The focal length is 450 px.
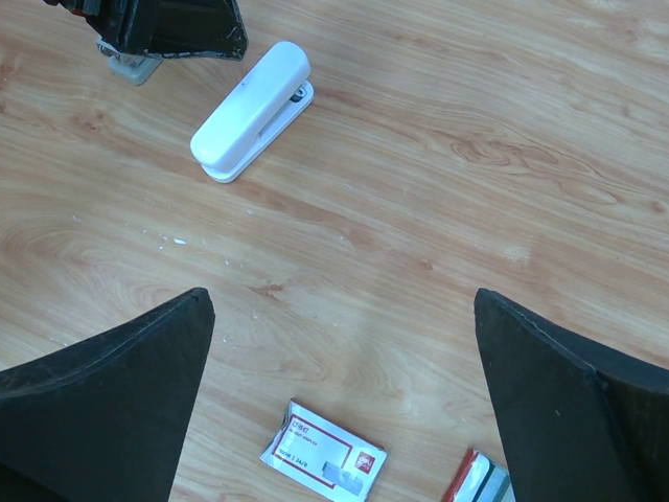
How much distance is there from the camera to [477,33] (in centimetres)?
37.3

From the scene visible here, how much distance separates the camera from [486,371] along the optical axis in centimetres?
13.6

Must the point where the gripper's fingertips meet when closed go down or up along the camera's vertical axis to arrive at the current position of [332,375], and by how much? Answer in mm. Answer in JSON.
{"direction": "down", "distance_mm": 65}

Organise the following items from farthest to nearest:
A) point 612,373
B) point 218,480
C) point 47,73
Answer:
point 47,73 > point 218,480 > point 612,373

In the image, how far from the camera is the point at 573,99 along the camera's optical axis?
355mm

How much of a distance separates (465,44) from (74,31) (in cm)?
32.7

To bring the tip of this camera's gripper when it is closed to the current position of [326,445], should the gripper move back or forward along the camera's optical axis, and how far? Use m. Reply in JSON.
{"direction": "forward", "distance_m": 0.123}

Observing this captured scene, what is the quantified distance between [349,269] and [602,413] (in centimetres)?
24.5

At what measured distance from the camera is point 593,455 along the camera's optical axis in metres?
0.077

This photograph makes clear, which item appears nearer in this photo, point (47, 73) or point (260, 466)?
point (260, 466)

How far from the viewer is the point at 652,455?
0.061 metres

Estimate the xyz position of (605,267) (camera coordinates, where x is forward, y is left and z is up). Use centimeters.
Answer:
(31.5, -19.5, -1.2)

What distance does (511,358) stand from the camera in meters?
0.115

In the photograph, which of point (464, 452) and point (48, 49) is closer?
point (464, 452)

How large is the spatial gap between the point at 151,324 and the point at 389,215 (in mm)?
236

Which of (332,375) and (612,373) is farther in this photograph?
(332,375)

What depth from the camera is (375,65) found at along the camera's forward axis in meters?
0.364

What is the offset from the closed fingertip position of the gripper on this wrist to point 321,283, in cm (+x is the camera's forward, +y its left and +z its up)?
(16.4, 0.6, -0.6)

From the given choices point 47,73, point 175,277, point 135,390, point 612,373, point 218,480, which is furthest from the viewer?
point 47,73

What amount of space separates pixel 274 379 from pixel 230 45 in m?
0.204

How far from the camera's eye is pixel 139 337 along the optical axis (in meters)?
0.102

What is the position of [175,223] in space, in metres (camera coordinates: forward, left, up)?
(0.326, 0.115, 0.020)

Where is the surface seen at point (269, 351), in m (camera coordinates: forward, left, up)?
(0.300, 0.043, -0.067)

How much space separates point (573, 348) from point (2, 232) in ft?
1.221

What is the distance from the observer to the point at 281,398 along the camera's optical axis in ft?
0.957

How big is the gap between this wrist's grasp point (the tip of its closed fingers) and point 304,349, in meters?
0.160

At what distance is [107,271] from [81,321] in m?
0.037
